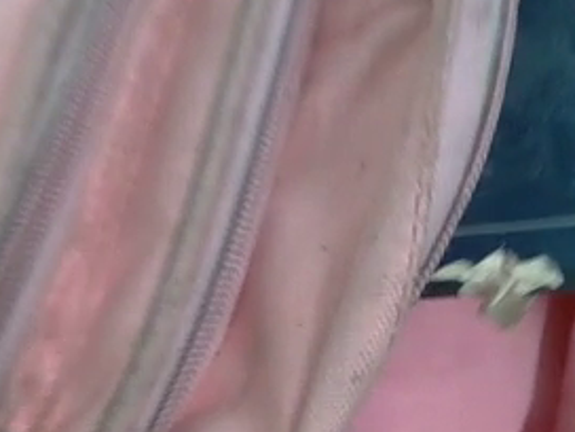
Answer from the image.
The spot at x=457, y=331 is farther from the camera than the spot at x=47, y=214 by 14.2 centimetres.
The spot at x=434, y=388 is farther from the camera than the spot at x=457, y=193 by 14.0 centimetres.
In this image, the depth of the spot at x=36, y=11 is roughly 15.4 centimetres.
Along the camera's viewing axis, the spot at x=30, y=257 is 14.6 centimetres out.
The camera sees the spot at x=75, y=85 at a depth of 15.4 centimetres.
